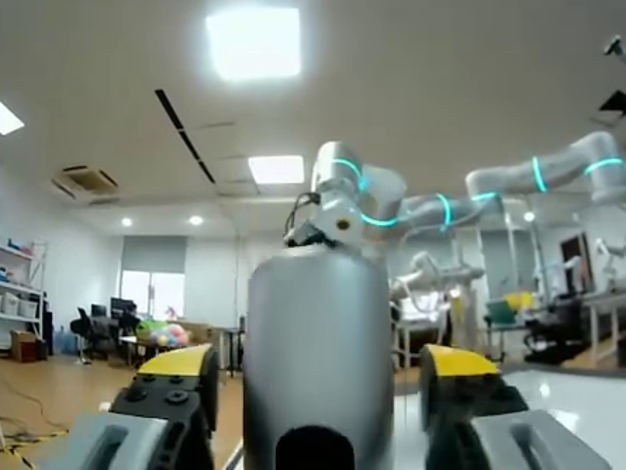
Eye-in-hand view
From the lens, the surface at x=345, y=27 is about 1.6 meters away.
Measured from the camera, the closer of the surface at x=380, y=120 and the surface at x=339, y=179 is the surface at x=339, y=179.
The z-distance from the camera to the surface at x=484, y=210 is 0.7 meters.
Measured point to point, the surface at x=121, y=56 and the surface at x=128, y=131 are 1.0 meters apart.
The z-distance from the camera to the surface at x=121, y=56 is 1.6 meters.
